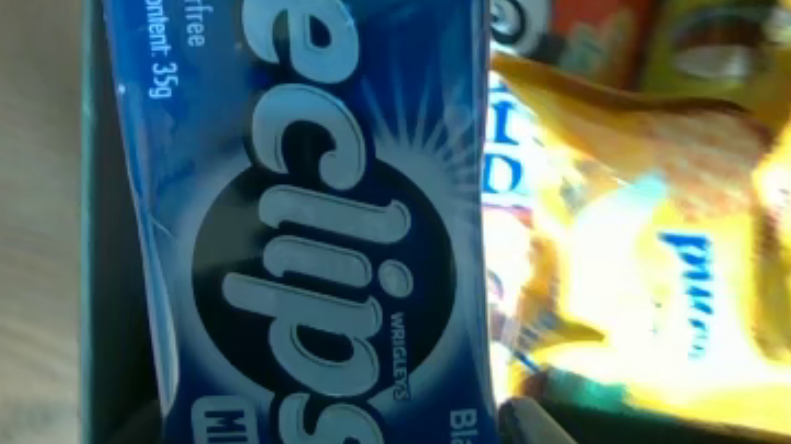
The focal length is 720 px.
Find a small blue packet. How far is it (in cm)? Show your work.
Position in the image: (299, 18)
Opposite edges: (144, 254), (482, 244)
Size in the image = sqrt((482 - 144)**2 + (254 - 244)**2) = 338 px
Physical size ~ 3.5 cm
Depth = focal length * physical size / size in the image = 720 * 3.5 / 338 = 7.5 cm
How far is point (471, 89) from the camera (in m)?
0.07
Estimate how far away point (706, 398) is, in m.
0.16
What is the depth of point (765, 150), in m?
0.14
